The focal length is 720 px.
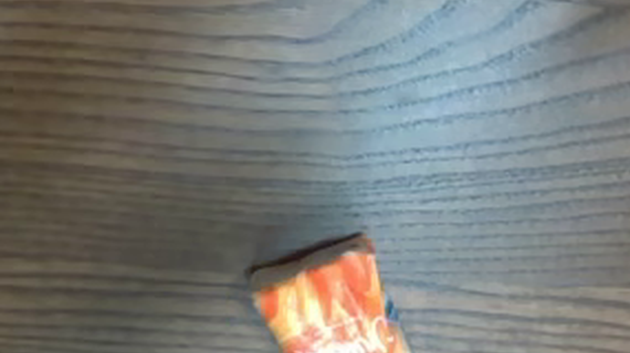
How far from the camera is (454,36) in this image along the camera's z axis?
29.8 centimetres

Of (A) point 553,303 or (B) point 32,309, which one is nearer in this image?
(B) point 32,309

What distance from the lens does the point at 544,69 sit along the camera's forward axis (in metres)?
0.303

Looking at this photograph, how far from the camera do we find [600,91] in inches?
12.07

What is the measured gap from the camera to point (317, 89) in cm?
29.6

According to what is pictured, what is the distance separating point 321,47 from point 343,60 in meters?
0.011

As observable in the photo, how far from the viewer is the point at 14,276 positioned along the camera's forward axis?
11.53 inches

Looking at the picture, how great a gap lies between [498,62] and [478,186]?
0.171 ft

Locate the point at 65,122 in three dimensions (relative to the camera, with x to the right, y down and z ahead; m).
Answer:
(-0.101, -0.022, 0.288)

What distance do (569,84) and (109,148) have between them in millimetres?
193

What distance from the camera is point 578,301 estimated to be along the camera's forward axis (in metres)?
0.316

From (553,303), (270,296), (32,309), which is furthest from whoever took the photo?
(553,303)

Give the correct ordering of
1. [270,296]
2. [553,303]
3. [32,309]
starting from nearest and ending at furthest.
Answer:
1. [270,296]
2. [32,309]
3. [553,303]

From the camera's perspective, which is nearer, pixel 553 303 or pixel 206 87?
pixel 206 87

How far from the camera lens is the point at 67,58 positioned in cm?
28.5

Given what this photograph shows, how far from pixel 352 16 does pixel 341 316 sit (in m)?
0.120

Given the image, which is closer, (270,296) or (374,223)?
(270,296)

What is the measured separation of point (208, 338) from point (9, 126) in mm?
119

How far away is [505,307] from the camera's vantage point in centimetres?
31.4

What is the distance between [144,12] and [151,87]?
1.17 inches

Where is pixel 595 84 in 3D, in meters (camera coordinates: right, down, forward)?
(0.118, -0.039, 0.306)

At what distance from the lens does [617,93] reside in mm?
307

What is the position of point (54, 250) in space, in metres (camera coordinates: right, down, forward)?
(-0.108, 0.031, 0.293)
